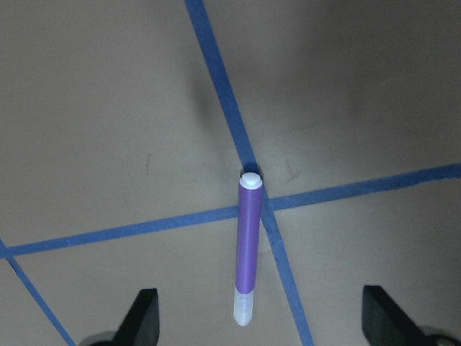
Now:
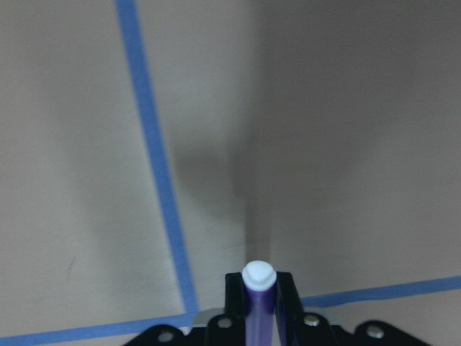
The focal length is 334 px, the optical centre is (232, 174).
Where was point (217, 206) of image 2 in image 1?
[274, 89]
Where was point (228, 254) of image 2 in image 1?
[289, 138]
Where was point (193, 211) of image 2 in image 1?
[251, 97]
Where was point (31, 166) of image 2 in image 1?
[101, 71]
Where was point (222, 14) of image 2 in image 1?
out of view
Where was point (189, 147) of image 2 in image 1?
[240, 28]
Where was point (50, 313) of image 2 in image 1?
[138, 206]
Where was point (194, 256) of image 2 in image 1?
[256, 144]
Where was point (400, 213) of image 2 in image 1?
out of view
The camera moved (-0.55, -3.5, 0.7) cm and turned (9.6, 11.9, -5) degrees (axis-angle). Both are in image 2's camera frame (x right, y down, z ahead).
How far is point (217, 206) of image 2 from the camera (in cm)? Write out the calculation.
In image 1: (274, 89)
Lens distortion: small
Without the rotation = (274, 89) rotated by (-9.6, -11.9, 5) degrees = (209, 148)
Parallax in y = 148 − 206 = -58 px
Pixels from centre = 148 − 174 = -26 px
Depth = (focal length × move down − pixels from centre × move ahead) ÷ parallax = (334 × (-3.5) − (-26) × 0.7) ÷ (-58) = (-1169 − (-18.2)) ÷ (-58) = -1150.8 ÷ (-58) = 19.8 cm
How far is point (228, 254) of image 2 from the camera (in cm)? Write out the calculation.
In image 1: (289, 138)
Lens distortion: small
Without the rotation = (289, 138) rotated by (-9.6, -11.9, 5) degrees = (219, 196)
Parallax in y = 196 − 254 = -58 px
Pixels from centre = 196 − 174 = 22 px
Depth = (focal length × move down − pixels from centre × move ahead) ÷ parallax = (334 × (-3.5) − 22 × 0.7) ÷ (-58) = (-1169 − 15.4) ÷ (-58) = -1184.4 ÷ (-58) = 20.4 cm
